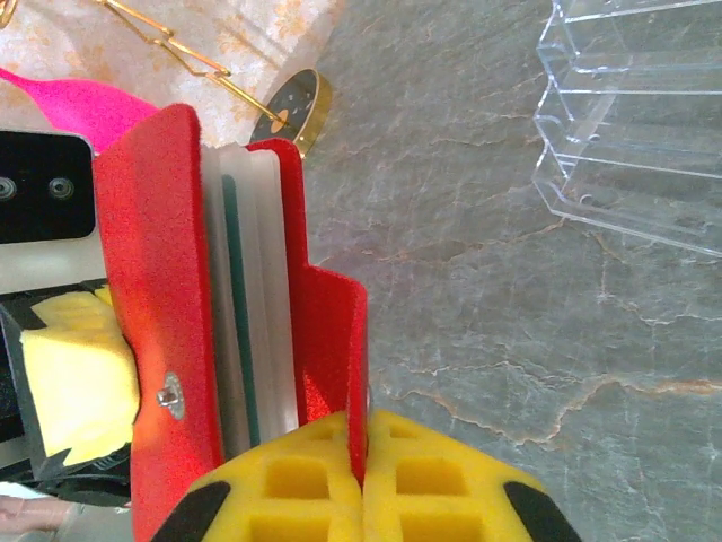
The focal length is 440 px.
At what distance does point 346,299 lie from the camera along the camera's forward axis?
90 millimetres

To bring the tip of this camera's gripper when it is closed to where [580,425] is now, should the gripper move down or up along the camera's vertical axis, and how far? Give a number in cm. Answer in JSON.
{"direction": "down", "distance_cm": 4.0}

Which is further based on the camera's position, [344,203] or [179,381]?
[344,203]

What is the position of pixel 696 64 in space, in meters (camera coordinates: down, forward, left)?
(-0.107, 0.231, -0.175)

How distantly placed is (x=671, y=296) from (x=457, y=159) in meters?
0.179

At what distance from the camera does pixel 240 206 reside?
0.299 ft

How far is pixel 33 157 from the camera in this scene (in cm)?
15.9

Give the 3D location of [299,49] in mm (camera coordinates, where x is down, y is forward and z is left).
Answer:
(-333, 670, 101)

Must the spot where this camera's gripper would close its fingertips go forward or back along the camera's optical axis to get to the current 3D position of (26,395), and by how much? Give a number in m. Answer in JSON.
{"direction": "forward", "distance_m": 0.032}

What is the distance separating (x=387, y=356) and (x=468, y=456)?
0.809ft

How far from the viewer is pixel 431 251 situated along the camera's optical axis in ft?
1.054

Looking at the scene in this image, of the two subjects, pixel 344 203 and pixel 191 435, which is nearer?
pixel 191 435

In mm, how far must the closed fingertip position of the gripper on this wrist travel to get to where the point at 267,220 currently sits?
50

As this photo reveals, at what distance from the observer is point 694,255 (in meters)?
0.200

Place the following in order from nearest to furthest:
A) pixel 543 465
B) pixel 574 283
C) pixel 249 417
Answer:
pixel 249 417 < pixel 543 465 < pixel 574 283

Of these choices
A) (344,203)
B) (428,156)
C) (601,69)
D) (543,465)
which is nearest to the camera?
(543,465)

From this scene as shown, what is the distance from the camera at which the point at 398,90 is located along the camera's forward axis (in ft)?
1.404

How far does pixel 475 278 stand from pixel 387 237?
99mm

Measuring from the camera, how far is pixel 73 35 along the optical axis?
0.524m

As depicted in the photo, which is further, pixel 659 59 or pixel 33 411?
pixel 659 59

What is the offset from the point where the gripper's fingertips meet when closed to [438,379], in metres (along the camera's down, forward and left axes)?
(0.035, 0.183, -0.045)

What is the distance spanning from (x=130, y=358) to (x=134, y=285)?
0.075ft

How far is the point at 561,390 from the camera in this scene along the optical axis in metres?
0.222

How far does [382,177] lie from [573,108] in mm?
167

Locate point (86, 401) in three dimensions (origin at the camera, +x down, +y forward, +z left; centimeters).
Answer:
(3.6, 11.6, 7.4)

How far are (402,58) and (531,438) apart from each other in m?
0.377

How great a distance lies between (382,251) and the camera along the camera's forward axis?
359 millimetres
